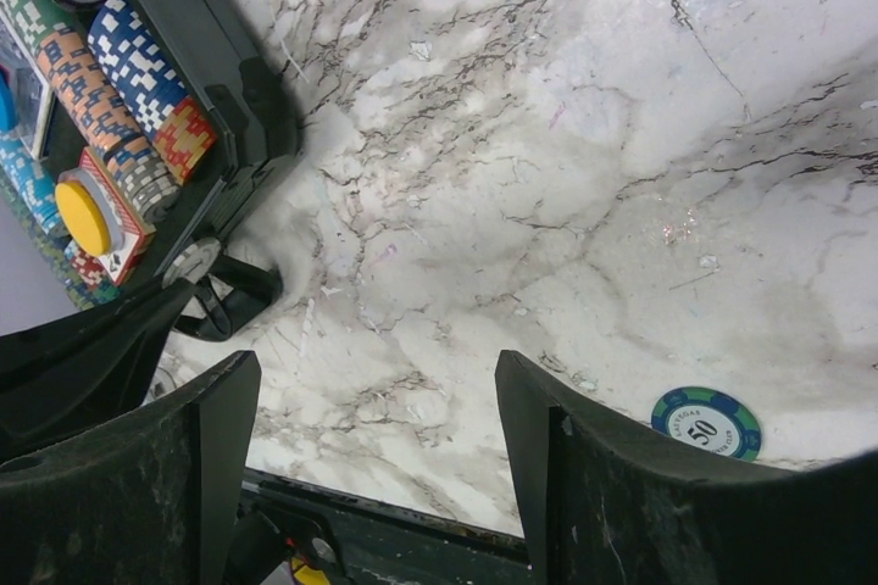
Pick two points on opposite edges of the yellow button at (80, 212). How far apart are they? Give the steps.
Real size ~ 4.8 cm
Opposite edges: (65, 181), (101, 253)
Size in pixels = sqrt((101 - 65)**2 + (253 - 181)**2) = 80 px
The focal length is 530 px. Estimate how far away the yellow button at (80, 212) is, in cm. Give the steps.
Depth = focal length * real size / size in pixels = 530 * 4.8 / 80 = 31.8 cm
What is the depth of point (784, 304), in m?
0.180
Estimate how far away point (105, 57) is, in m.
0.250
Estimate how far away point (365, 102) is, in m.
0.252
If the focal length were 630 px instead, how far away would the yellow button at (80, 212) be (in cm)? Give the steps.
Depth = focal length * real size / size in pixels = 630 * 4.8 / 80 = 37.8 cm
